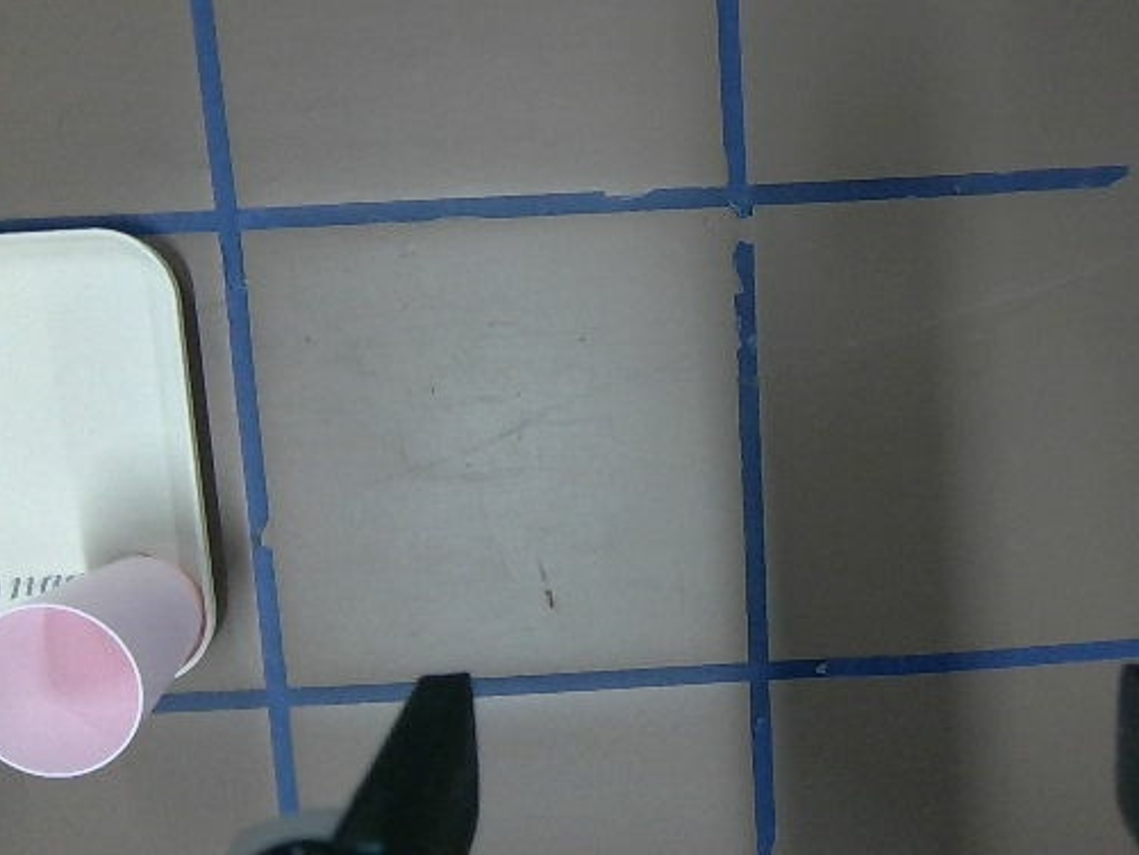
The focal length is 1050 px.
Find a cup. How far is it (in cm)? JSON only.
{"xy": [78, 660], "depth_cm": 48.7}
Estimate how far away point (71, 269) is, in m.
0.493
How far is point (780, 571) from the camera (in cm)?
52.8
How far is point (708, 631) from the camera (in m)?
0.532
